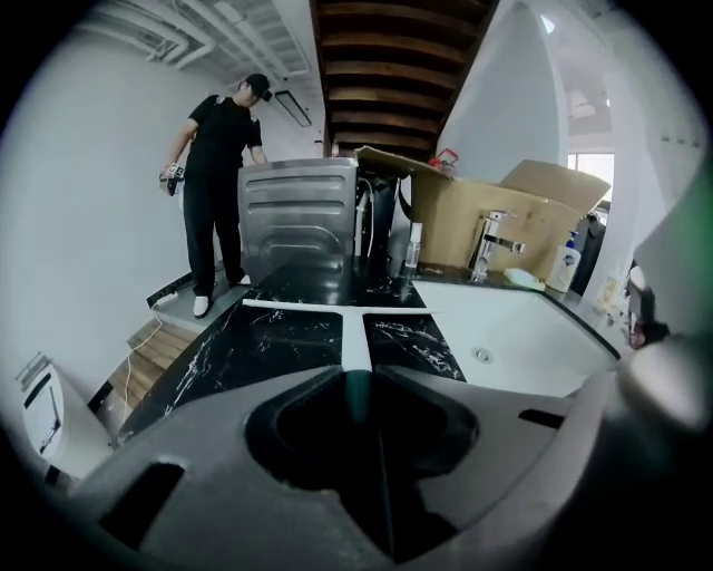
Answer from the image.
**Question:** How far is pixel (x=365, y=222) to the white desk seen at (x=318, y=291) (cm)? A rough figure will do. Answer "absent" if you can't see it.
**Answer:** absent

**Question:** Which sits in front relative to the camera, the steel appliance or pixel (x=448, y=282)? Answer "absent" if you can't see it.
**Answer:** pixel (x=448, y=282)

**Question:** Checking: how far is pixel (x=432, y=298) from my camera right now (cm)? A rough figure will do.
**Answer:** approx. 24 centimetres

